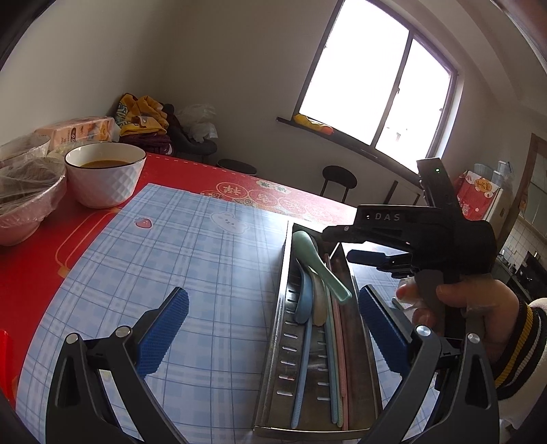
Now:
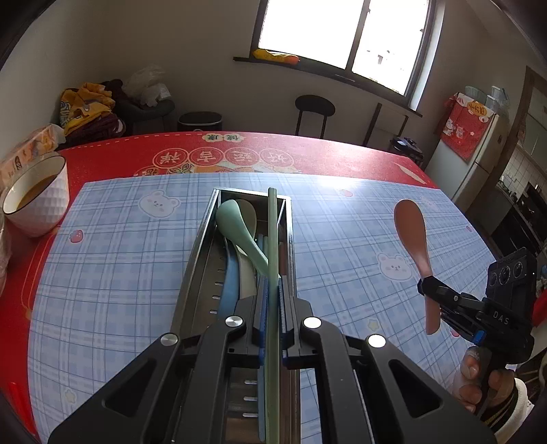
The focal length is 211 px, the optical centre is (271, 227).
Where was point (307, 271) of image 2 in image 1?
hidden
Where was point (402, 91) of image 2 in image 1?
[417, 170]
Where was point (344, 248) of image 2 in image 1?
[377, 285]
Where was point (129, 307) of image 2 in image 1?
[207, 295]
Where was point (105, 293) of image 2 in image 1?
[179, 279]
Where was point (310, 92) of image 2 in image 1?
[337, 164]
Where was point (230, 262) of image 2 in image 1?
[305, 277]
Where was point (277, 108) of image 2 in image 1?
[305, 173]
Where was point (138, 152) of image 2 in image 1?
[201, 176]
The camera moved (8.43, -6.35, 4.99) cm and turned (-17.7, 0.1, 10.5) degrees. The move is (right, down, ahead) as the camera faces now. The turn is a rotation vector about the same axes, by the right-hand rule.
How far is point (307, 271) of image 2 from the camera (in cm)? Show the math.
Match in image 1: hidden, so can't triangulate
Estimated depth ≈ 23.8 cm
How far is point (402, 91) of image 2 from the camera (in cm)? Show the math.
Match in image 1: (417, 170)
Lens distortion: too large to triangulate
Estimated depth ≈ 126.9 cm
